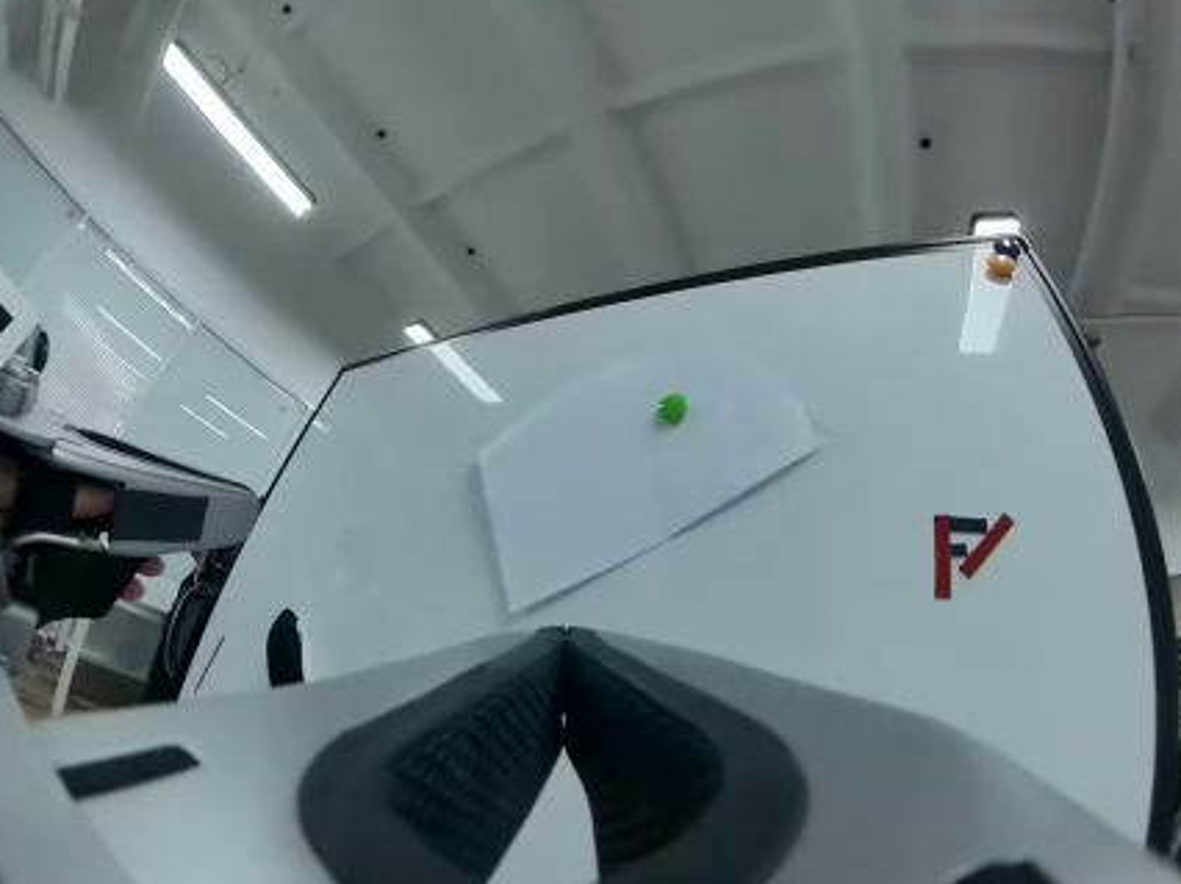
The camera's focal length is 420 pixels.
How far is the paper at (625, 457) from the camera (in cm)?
40.8
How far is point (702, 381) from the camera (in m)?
0.398
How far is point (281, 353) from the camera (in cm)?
321.7
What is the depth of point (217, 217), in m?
2.635
